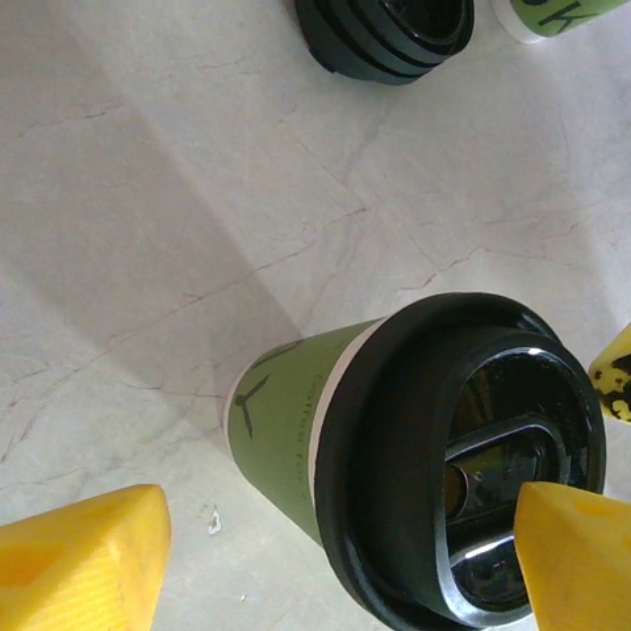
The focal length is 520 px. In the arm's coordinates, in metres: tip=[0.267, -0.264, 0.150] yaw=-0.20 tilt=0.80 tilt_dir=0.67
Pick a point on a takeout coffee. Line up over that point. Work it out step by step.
Takeout coffee: at (285, 421)
Going straight down, the gripper lands at: (156, 443)
Offset right in the picture ≈ 0.016 m
Offset up in the picture ≈ 0.012 m
Picture right, in the arm's axes = (cos(yaw), sin(yaw)) = (cos(-0.20), sin(-0.20)) = (0.980, -0.199)
Picture up, in the arm's axes = (-sin(yaw), cos(yaw)) = (0.199, 0.980)
Move = offset right × picture right + offset up × picture up = 0.016 × (0.980, -0.199) + 0.012 × (0.199, 0.980) = (0.018, 0.009) m
Goal = tip + move = (0.267, -0.264) + (0.018, 0.009) = (0.285, -0.255) m
Distance to move = √(0.018² + 0.009²) = 0.02012 m
Already lined up (within 0.02 m)? 0.02012 ≥ 0.02, so no
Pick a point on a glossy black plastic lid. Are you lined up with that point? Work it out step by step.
Glossy black plastic lid: at (450, 446)
Going straight down, the gripper lands at: (156, 443)
Offset right in the picture ≈ 0.033 m
Offset up in the picture ≈ 0.009 m
Picture right, in the arm's axes = (cos(yaw), sin(yaw)) = (cos(-0.20), sin(-0.20)) = (0.980, -0.199)
Picture up, in the arm's axes = (-sin(yaw), cos(yaw)) = (0.199, 0.980)
Move = offset right × picture right + offset up × picture up = 0.033 × (0.980, -0.199) + 0.009 × (0.199, 0.980) = (0.034, 0.002) m
Goal = tip + move = (0.267, -0.264) + (0.034, 0.002) = (0.301, -0.262) m
Distance to move = √(0.034² + 0.002²) = 0.034 m
Lined up (within 0.02 m)? 0.034 ≥ 0.02, so no
